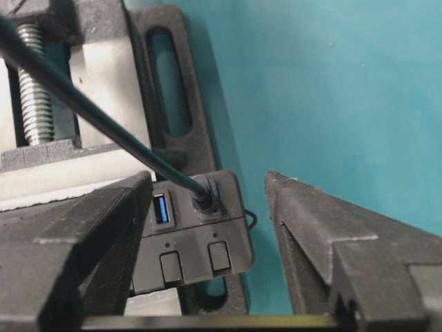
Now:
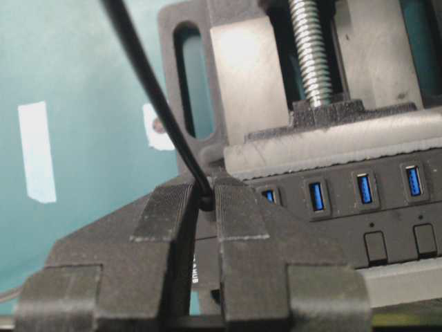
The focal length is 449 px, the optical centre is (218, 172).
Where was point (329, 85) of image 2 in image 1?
[49, 125]
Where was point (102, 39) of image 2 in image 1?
out of view
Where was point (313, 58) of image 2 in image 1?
[34, 98]
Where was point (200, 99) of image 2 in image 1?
out of view
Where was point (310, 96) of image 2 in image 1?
[28, 135]
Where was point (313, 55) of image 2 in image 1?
[34, 95]
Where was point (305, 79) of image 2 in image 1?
[25, 118]
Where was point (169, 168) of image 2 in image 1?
out of view
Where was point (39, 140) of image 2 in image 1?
out of view
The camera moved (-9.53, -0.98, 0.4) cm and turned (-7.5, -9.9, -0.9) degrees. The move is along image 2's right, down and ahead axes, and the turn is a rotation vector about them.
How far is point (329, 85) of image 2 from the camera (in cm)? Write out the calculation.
In image 1: (49, 125)
Lens distortion: small
Without the rotation = (49, 125) rotated by (7.5, 9.9, 0.9) degrees = (132, 66)
Parallax in x = 132 - 329 = -197 px
Pixels from centre = 132 - 218 = -86 px
Depth = (focal length * move right - pixels from centre * move ahead) / parallax = (449 * (-9.53) - (-86) * 0.4) / (-197) = (-4278.97 - (-34.4)) / (-197) = -4244.57 / (-197) = 21.5 cm
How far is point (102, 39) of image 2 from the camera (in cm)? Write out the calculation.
In image 1: out of view, so can't triangulate
Depth ~ 27.8 cm
